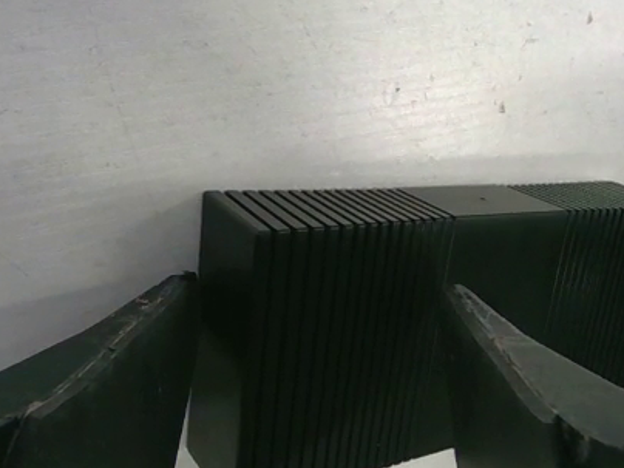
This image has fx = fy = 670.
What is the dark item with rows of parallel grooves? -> It is a dark, box-shaped object with ridged sections and a smooth section, but its exact purpose isn't clear.
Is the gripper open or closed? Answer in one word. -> Open
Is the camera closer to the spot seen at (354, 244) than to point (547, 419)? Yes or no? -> No.
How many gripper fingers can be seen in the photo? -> Two fingers
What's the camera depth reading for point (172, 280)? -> 0.142 m.
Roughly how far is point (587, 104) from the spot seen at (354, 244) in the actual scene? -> 0.105 m.
